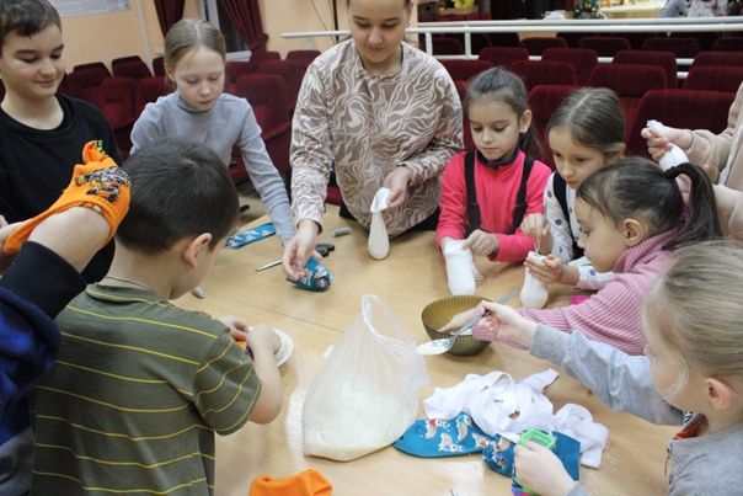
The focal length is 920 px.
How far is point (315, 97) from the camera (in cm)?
204.2
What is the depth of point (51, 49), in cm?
179.2
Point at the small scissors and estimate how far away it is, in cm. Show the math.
Position in the image: (317, 249)
Opposite edges: (256, 270), (335, 245)
Span in pixels = √((335 − 256)² + (270 − 245)²) = 83 px
Actual span ≈ 19.0 cm
Depth = focal length × actual span / span in pixels = 920 × 19.0 / 83 = 210.6 cm
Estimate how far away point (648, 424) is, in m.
1.449
